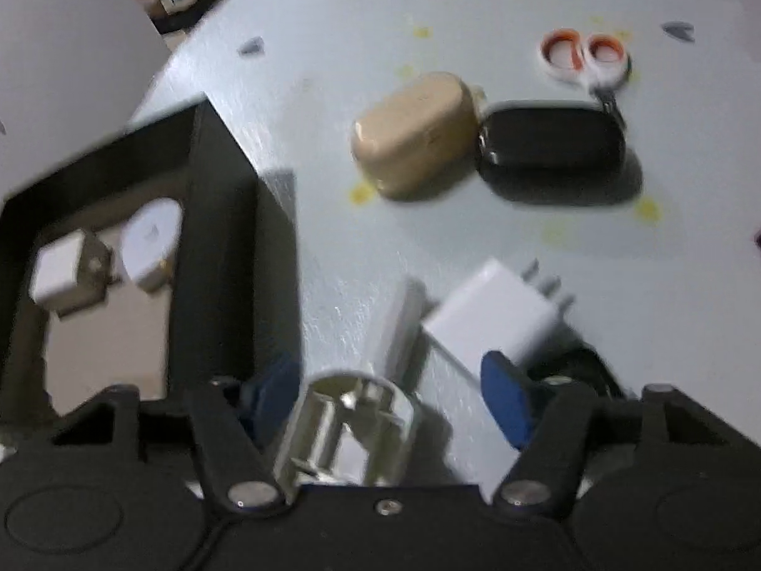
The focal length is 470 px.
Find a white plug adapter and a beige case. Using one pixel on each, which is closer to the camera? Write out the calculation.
White plug adapter: pixel (493, 312), depth ~ 17.7 cm
Beige case: pixel (419, 128), depth ~ 22.4 cm
Compare the depths: 17.7 < 22.4
Answer: white plug adapter
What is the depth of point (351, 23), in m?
0.37
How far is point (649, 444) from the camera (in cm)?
6.2
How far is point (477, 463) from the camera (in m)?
0.17
